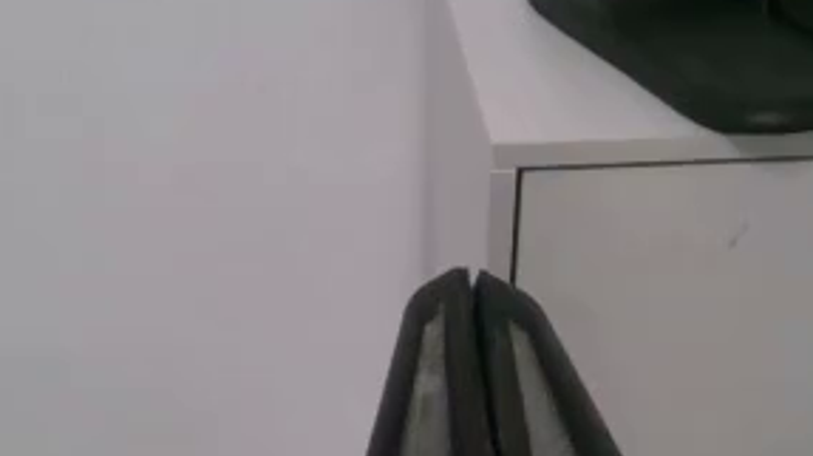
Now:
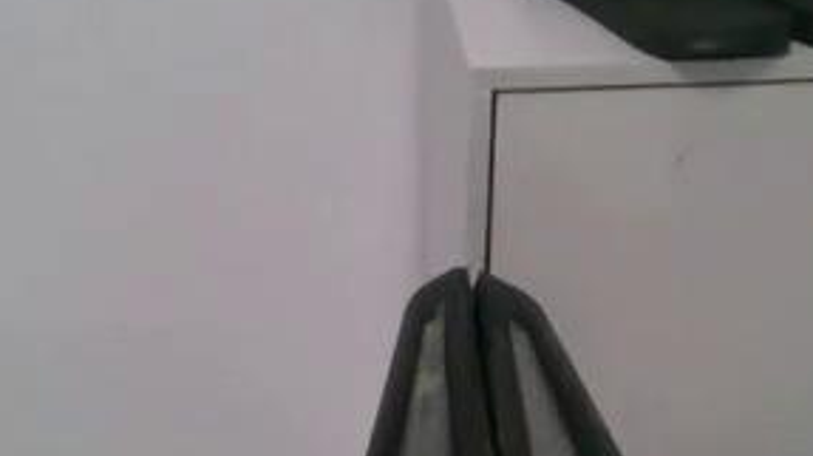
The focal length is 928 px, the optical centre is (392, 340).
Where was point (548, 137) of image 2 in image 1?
[581, 211]
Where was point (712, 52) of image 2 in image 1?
[775, 125]
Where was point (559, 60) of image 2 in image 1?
[594, 132]
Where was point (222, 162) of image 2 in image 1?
[209, 209]
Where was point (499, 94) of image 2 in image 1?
[525, 172]
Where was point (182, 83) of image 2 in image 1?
[164, 125]
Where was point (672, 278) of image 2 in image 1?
[718, 372]
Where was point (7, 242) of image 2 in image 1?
out of view
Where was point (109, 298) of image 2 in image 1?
[87, 353]
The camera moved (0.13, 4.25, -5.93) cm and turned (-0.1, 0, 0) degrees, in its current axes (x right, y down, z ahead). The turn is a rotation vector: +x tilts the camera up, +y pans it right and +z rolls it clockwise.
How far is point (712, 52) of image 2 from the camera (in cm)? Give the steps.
Match in image 1: (775, 125)
Lens distortion: small
With the camera's turn undone = (775, 125) rotated by (0.1, 0, 0) degrees = (775, 123)
Parallax in y = 123 − 52 = 71 px
Pixels from centre = 123 − 340 = -217 px
Depth = (focal length × move down − pixels from centre × move ahead) / parallax = (928 × 4.25 − (-217) × (-5.93)) / 71 = (3944 − 1286.81) / 71 = 2657.19 / 71 = 37.4 cm
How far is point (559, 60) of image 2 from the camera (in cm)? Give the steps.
Match in image 1: (594, 132)
Lens distortion: small
With the camera's turn undone = (594, 132) rotated by (0.1, 0, 0) degrees = (594, 130)
Parallax in y = 130 − 60 = 70 px
Pixels from centre = 130 − 340 = -210 px
Depth = (focal length × move down − pixels from centre × move ahead) / parallax = (928 × 4.25 − (-210) × (-5.93)) / 70 = (3944 − 1245.3) / 70 = 2698.7 / 70 = 38.6 cm
